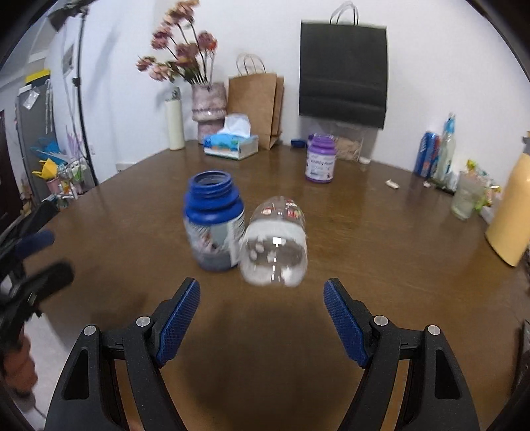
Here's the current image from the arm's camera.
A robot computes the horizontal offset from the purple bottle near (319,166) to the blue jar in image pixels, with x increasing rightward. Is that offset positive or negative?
negative
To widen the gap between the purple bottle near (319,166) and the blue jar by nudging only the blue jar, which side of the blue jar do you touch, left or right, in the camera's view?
right
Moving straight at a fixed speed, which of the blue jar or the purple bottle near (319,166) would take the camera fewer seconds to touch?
the blue jar
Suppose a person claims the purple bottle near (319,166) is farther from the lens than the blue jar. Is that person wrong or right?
right
